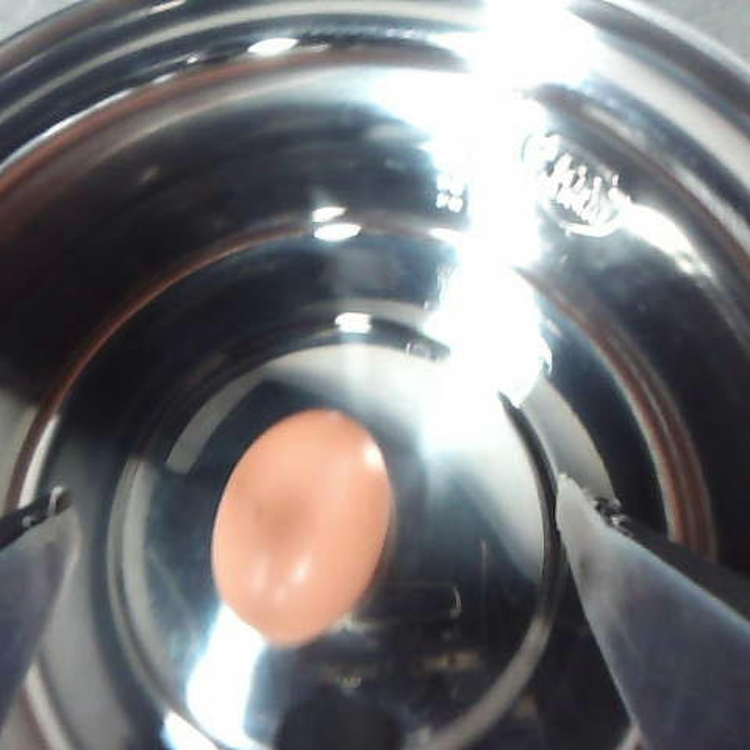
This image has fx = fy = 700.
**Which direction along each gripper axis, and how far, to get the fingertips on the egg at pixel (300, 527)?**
0.6 centimeters to the left; 2.5 centimeters down; 3.1 centimeters forward

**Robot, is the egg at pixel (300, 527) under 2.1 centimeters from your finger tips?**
No

